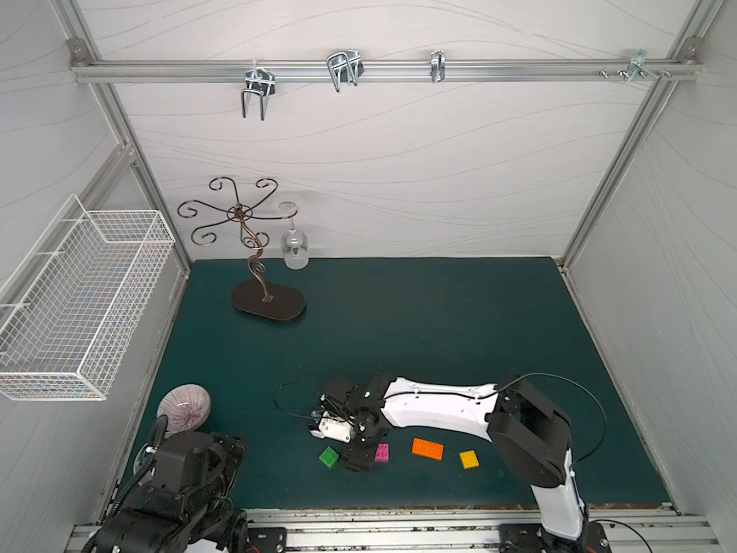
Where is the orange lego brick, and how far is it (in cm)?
(433, 451), 86.4 cm
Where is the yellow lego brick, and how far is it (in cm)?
(469, 458), 85.5 cm
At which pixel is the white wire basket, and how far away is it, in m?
(67, 322), 0.697 m
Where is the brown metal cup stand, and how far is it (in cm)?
(275, 300), 112.2 cm
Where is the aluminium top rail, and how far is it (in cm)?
(85, 70), 78.3 cm
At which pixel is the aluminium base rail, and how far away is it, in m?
(464, 542), 0.764 m
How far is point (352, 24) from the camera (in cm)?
77.9
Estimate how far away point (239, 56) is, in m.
0.814
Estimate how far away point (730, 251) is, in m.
0.726
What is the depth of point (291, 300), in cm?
112.1
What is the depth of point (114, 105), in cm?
87.4
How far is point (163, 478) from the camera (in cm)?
49.4
